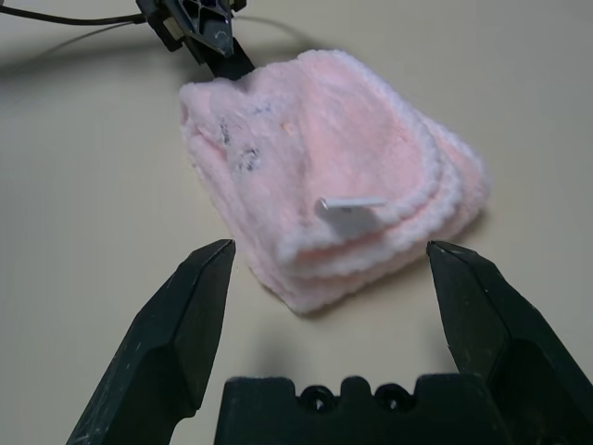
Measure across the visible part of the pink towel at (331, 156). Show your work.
Physical size ≈ 13.1 cm
Edges: (221, 213), (418, 112)
Apparent size = √((418 - 221)² + (213 - 112)²) = 221 px
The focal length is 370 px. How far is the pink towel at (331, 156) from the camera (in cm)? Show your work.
Depth = focal length · physical size / apparent size = 370 · 13.1 / 221 = 21.9 cm
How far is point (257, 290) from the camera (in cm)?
17.6
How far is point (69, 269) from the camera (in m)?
0.177
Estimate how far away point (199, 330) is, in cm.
9.1
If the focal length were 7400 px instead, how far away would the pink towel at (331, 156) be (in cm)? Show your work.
Depth = focal length · physical size / apparent size = 7400 · 13.1 / 221 = 438.6 cm
